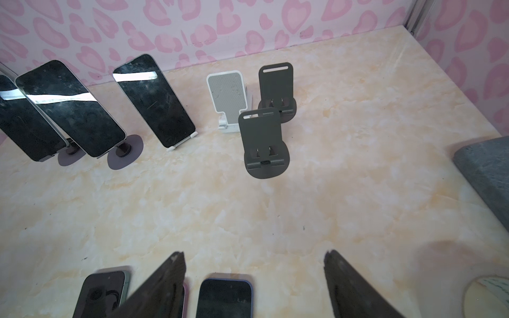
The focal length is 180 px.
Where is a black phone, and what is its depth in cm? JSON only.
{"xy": [225, 297], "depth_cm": 22.4}
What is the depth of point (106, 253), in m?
0.291
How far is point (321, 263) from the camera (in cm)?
23.4
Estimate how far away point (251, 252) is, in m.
0.255
